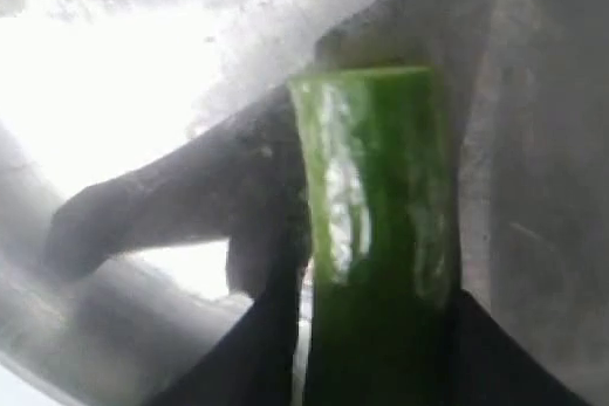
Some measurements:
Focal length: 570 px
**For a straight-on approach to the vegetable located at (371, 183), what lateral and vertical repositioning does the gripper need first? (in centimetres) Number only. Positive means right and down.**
(0.1, -3.9)

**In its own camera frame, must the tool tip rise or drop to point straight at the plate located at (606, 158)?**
up

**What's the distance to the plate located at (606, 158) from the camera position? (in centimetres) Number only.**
11.3

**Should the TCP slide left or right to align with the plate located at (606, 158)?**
right

